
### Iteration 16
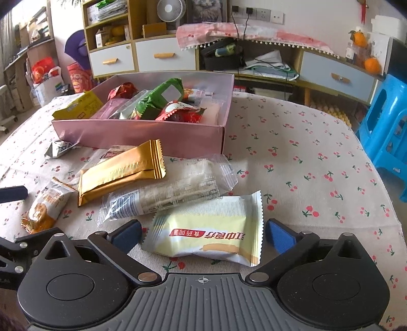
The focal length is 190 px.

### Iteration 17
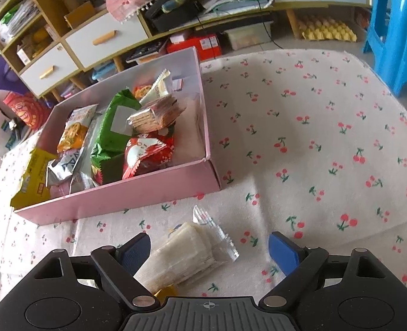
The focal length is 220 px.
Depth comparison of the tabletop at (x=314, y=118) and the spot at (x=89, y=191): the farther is the tabletop at (x=314, y=118).
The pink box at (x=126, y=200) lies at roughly one hundred eighty-seven millimetres from the camera.
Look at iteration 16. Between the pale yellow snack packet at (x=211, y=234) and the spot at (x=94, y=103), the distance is two hundred seventy millimetres.
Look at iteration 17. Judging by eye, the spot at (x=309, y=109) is two hundred ten millimetres from the camera.
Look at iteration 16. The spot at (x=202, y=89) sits three hundred twenty-nine millimetres from the camera.
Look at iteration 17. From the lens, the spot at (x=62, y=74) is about nine hundred six millimetres away.
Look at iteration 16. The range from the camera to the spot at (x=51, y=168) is one hundred ninety-five millimetres.
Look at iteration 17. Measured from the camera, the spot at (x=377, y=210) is one hundred thirty-five millimetres away.
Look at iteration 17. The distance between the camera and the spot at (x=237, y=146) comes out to two hundred eight millimetres.
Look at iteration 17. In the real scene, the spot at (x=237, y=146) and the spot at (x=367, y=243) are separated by one hundred forty-two millimetres, point to point.
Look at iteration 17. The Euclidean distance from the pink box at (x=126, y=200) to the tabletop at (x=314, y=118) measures one hundred ninety-five millimetres.
